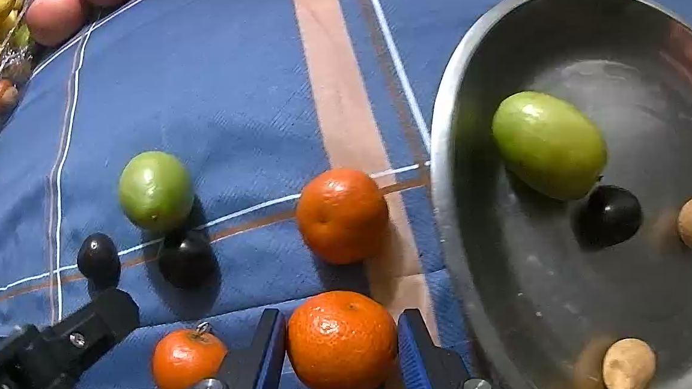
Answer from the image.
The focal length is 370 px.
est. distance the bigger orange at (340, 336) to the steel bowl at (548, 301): 0.091 m
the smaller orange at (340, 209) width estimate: 0.034 m
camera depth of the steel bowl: 0.136 m
